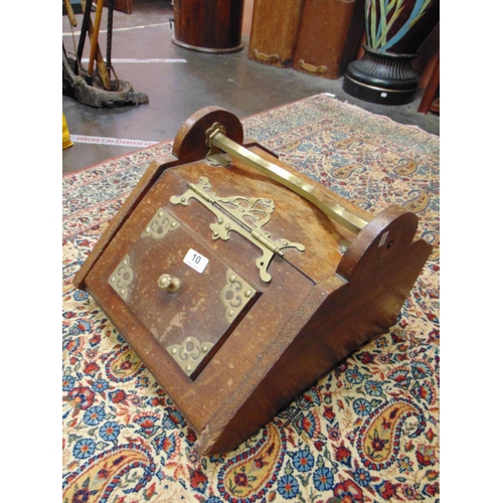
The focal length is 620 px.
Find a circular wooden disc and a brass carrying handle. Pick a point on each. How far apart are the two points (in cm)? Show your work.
Circular wooden disc: at (198, 129), depth ≈ 95.9 cm
Brass carrying handle: at (283, 179), depth ≈ 93.1 cm
Offset in the image plane ≈ 15.3 cm
Depth offset = 95.9 - 93.1 = 2.8 cm
Total distance = √(offset in the image plane² + depth offset²) = √(15.3² + 2.8²) = 15.6 cm
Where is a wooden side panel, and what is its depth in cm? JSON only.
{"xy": [329, 326], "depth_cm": 83.8}
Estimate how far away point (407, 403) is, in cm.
97.4
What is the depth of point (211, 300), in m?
0.847
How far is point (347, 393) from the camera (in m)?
0.973
